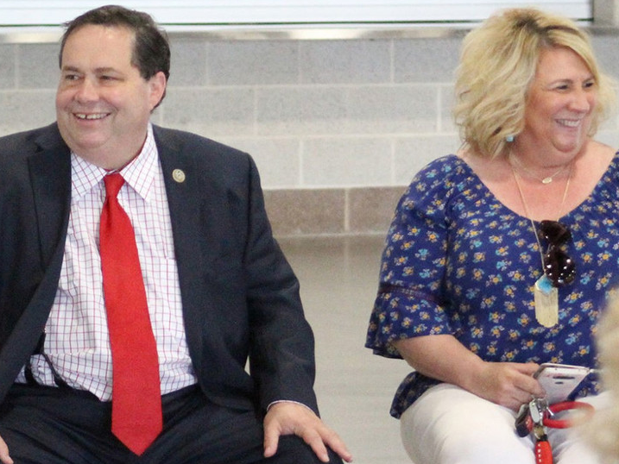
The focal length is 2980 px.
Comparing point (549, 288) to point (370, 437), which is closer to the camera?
point (549, 288)

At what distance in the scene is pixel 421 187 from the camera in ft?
19.3

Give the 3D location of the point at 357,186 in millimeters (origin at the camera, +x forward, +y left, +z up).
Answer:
(14506, -236, 221)

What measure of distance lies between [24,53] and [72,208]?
807 centimetres

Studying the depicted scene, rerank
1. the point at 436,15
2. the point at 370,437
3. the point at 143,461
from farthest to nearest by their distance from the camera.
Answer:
the point at 436,15 > the point at 370,437 > the point at 143,461

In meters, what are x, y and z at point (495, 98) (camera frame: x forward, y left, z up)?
(5.96, -0.37, 0.27)

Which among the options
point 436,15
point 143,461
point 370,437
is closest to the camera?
point 143,461

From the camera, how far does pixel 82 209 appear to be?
223 inches

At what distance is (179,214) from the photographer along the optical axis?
568 centimetres

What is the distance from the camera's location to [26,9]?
44.6 ft

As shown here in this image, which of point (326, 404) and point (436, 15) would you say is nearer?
point (326, 404)

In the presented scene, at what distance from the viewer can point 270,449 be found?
17.3ft

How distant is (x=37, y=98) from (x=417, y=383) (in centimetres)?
795

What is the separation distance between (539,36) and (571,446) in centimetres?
104

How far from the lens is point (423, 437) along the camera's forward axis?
220 inches

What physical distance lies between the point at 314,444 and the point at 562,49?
1.22 metres

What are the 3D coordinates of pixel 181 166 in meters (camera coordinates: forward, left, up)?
(5.80, 0.25, 0.13)

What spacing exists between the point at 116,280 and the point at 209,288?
22 centimetres

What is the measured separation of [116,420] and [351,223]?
921 centimetres

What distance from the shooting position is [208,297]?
222 inches

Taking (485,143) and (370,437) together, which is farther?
(370,437)

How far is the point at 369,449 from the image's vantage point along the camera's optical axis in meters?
8.62

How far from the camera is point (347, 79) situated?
46.8 feet
